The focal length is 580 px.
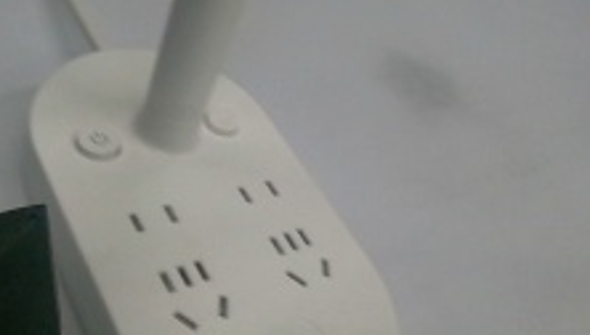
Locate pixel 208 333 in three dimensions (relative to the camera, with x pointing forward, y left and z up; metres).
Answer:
(0.174, 0.026, -0.051)

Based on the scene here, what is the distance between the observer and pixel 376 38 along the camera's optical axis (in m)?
0.40

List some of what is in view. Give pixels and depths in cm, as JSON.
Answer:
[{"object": "small power button", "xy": [97, 144], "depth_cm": 20.2}, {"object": "stem", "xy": [205, 14], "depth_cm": 17.6}]

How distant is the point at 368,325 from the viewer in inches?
7.85

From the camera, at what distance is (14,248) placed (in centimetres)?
7.4

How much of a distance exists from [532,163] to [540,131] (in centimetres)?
4.2

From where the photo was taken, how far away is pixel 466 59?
42.8cm

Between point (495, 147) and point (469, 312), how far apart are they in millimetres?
137

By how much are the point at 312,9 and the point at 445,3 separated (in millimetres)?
145

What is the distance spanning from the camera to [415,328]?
247 millimetres

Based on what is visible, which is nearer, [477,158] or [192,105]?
[192,105]

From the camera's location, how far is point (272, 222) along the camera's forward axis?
8.37 inches

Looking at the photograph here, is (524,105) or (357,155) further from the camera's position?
(524,105)

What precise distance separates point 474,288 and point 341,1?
23.0 cm

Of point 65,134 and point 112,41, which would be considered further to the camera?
point 112,41

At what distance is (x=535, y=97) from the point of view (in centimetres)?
43.3

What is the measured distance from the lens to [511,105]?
41.1 centimetres

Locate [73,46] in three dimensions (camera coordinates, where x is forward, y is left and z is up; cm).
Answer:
(27.9, 10.8, 5.9)
